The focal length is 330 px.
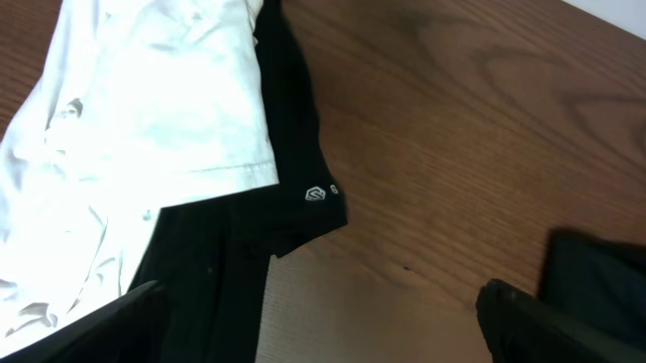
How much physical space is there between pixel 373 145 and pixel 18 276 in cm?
32.7

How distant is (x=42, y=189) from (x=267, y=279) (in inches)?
7.98

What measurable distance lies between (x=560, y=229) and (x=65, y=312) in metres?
0.480

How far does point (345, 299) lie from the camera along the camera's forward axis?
1.042 ft

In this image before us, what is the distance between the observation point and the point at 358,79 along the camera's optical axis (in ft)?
1.075

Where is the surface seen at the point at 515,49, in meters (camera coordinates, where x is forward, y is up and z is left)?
(0.351, 0.143, -0.204)

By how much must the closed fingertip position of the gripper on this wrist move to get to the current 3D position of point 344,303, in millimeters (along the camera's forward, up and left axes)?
(222, -84, -19)

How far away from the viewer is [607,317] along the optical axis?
350mm

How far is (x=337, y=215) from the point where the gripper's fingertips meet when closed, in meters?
0.210

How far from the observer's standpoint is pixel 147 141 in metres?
0.272

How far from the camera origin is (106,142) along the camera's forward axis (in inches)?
10.51

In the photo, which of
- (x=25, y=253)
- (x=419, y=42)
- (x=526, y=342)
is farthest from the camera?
(x=419, y=42)

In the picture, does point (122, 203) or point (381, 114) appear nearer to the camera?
point (122, 203)

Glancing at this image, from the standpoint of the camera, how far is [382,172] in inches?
12.87

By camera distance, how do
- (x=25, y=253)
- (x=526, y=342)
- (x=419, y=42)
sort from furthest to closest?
1. (x=419, y=42)
2. (x=25, y=253)
3. (x=526, y=342)

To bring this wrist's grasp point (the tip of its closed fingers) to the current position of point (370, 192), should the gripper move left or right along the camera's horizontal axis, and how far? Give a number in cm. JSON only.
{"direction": "right", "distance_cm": 4.5}

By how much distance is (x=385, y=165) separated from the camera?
1.075ft

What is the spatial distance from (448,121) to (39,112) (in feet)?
1.214

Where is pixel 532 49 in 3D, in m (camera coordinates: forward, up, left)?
(0.353, 0.144, -0.225)

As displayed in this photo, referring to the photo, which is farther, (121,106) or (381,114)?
(381,114)

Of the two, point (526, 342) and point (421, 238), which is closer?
point (526, 342)

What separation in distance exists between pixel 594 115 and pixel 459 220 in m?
0.197

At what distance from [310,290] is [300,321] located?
30 millimetres

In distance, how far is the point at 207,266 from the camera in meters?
0.280

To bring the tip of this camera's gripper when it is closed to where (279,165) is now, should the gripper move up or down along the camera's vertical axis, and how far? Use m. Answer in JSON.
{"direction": "up", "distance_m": 0.048}

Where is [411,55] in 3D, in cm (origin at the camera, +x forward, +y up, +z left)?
(33.6, 13.0, -8.8)

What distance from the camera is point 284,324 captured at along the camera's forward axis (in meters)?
0.310
